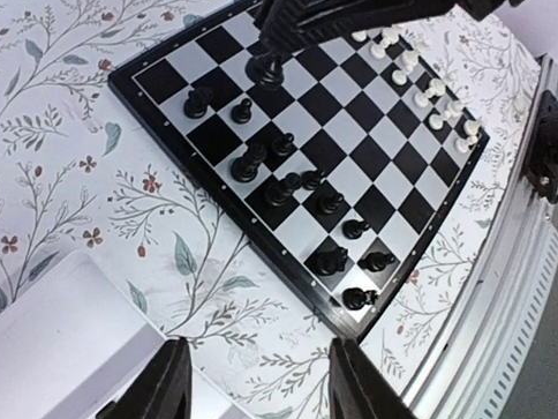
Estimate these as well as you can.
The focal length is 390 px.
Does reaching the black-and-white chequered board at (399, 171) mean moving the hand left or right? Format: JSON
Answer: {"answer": "right"}
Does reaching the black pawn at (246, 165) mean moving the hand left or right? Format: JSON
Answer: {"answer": "left"}
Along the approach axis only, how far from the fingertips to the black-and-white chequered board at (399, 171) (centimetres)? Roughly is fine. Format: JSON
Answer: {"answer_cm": 23}
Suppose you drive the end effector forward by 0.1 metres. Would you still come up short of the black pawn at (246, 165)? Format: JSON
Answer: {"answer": true}
